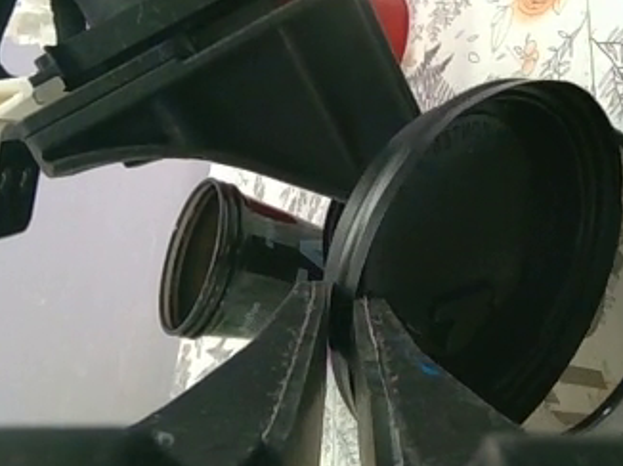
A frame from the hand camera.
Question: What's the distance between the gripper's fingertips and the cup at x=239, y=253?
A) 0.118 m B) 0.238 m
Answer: B

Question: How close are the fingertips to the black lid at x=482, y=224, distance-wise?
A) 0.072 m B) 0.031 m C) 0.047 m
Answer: C

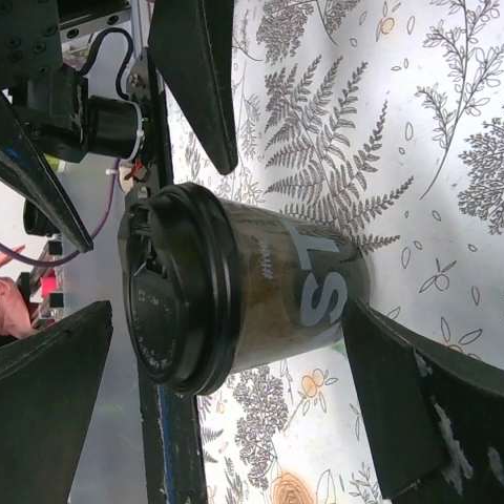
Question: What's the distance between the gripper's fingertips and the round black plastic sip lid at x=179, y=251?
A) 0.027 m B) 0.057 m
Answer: A

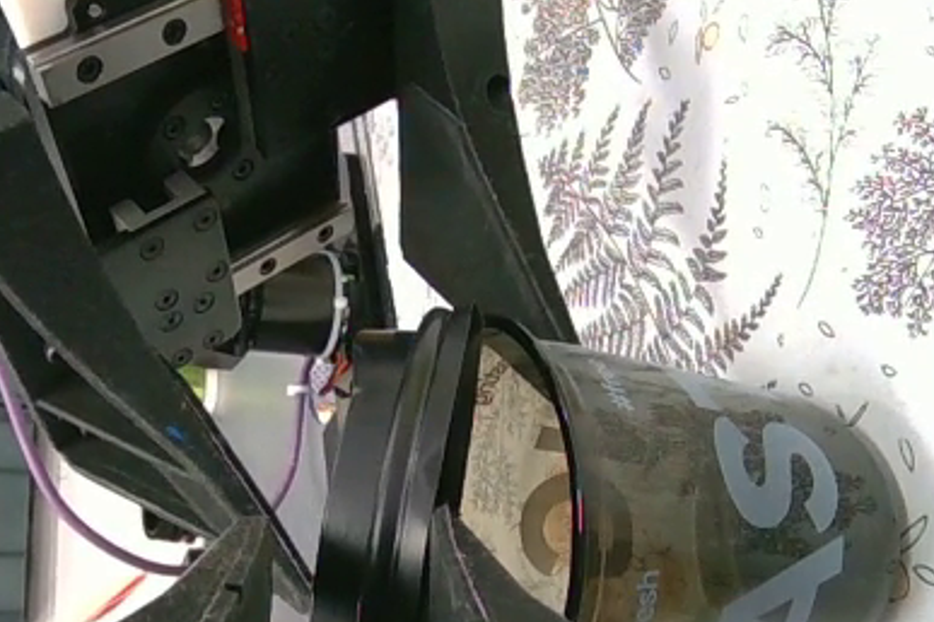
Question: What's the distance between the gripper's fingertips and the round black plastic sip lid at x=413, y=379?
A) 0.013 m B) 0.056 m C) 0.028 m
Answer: C

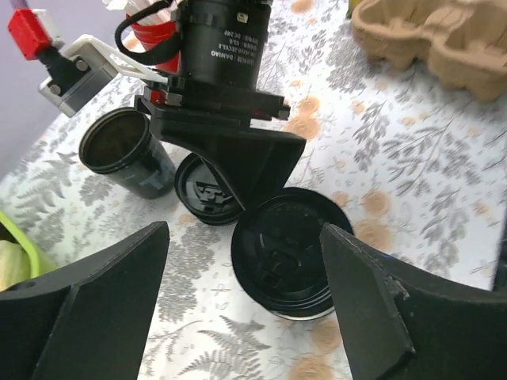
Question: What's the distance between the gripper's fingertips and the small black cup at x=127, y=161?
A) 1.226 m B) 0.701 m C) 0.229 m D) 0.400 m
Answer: C

